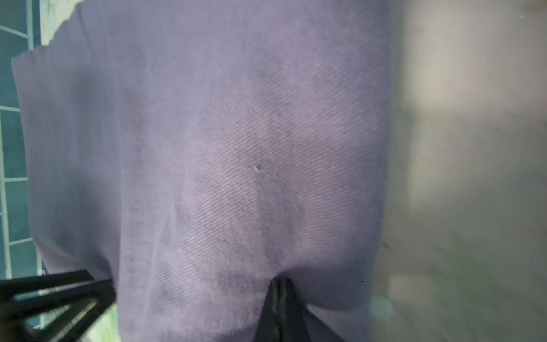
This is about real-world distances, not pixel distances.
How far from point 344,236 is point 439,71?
0.209 ft

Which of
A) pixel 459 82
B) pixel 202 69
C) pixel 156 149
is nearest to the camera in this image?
pixel 459 82

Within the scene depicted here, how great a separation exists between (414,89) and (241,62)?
0.206 ft

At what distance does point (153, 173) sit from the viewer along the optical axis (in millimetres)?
106

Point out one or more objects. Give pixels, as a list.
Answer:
- trousers (236,148)

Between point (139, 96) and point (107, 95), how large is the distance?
4.4cm

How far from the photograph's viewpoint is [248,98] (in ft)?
0.23

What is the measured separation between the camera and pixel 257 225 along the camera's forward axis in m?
0.09

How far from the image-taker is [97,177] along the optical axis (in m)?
0.14

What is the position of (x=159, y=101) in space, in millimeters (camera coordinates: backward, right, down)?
(-103, -63, -38)

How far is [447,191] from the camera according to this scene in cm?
6.5

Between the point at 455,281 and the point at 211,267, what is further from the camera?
the point at 211,267

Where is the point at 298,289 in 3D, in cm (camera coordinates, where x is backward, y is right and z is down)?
(-8.9, 1.0, 4.9)

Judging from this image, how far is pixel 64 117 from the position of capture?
0.547 ft

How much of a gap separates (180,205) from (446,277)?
111mm

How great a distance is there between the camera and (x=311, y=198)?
8.2 centimetres

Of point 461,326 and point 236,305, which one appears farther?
point 236,305

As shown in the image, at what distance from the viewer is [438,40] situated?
0.06m
